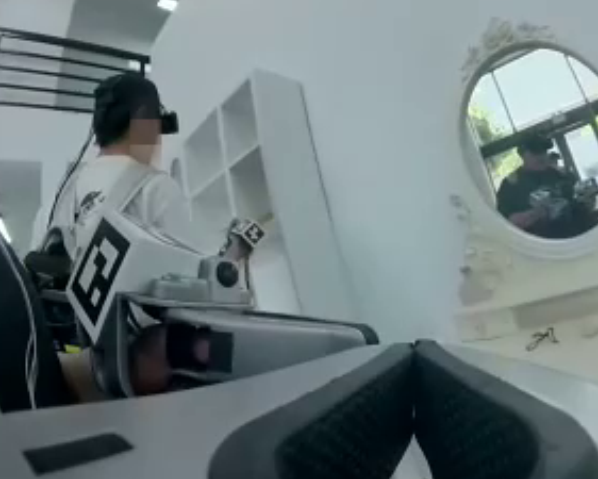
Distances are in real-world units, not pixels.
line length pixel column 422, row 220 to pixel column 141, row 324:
956 millimetres.
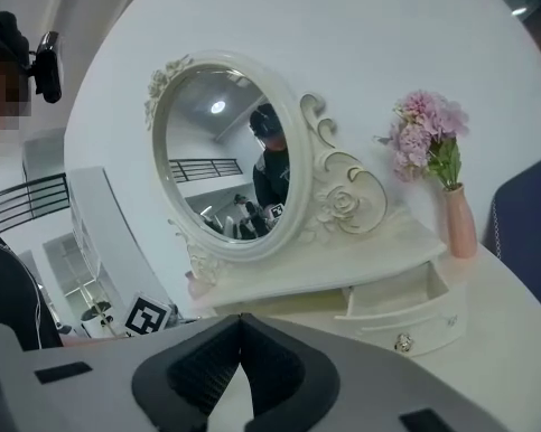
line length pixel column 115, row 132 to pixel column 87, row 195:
468 millimetres.
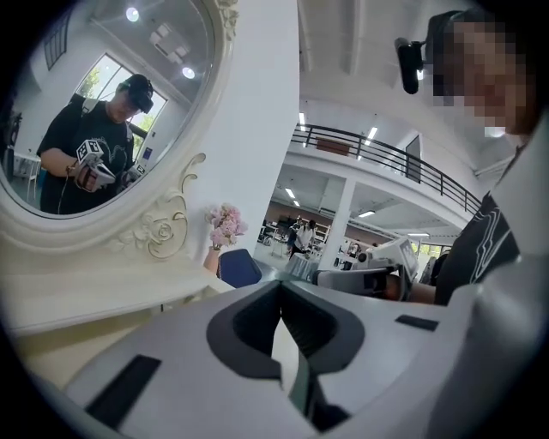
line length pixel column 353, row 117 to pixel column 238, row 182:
5030 millimetres.
